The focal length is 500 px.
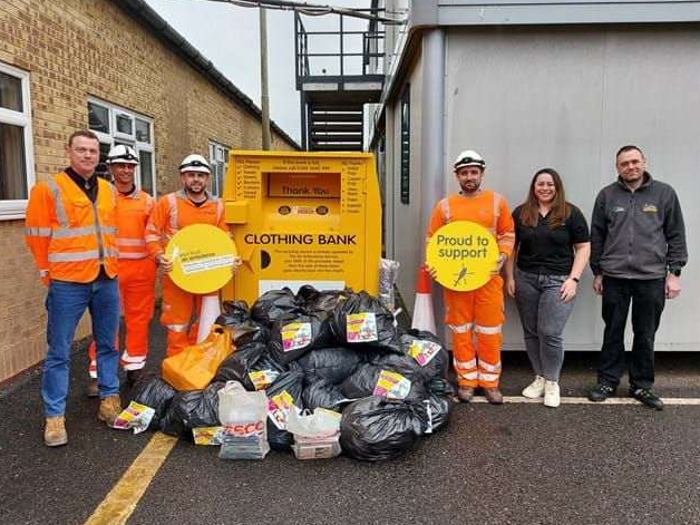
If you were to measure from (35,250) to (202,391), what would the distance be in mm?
1333

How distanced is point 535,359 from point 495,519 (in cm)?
165

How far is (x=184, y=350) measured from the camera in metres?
3.48

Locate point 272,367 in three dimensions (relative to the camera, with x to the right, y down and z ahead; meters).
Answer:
(-0.51, 0.68, 3.29)

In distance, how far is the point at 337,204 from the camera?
4.07 meters

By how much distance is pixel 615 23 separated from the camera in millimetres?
3967

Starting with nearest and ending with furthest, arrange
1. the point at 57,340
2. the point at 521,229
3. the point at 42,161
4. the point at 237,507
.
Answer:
the point at 237,507
the point at 57,340
the point at 521,229
the point at 42,161

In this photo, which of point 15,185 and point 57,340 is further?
point 15,185

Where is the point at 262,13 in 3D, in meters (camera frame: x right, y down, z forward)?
(-2.14, -6.07, 12.10)

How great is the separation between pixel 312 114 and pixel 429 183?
29.9ft

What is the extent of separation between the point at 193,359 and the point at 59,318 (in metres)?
0.85

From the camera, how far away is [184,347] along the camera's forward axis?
390 centimetres

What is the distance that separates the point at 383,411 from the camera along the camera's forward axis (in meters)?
2.91

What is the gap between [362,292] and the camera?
3624mm

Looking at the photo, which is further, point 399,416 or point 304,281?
point 304,281

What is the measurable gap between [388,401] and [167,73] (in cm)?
694

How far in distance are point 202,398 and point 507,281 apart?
2.33 metres

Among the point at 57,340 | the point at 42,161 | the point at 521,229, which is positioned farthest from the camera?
the point at 42,161

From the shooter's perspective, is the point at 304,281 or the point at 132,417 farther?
the point at 304,281

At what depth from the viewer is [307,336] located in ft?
10.9

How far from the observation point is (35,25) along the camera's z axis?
4.37 metres

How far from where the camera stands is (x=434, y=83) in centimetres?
404

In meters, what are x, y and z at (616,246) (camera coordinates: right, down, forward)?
(1.91, -0.11, 3.59)
